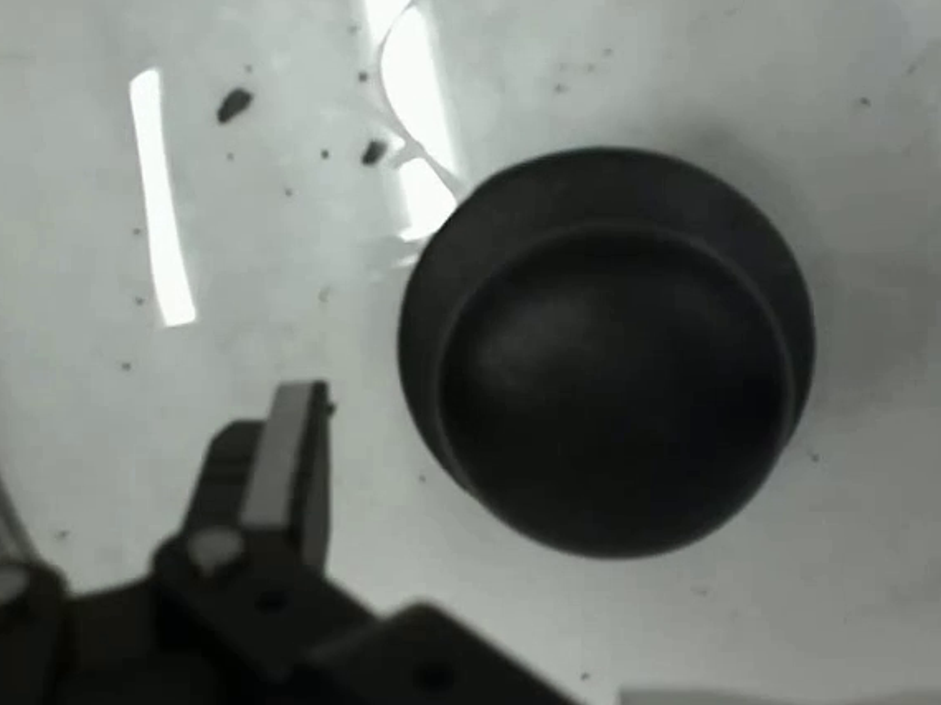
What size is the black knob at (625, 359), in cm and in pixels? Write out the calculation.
Actual size ≈ 6.3 cm
Edge pixels: (451, 217), (768, 477)
Apparent size = √((768 - 451)² + (477 - 217)²) = 410 px
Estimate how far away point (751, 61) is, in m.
0.202
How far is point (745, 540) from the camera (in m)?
0.222
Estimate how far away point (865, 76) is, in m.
0.200
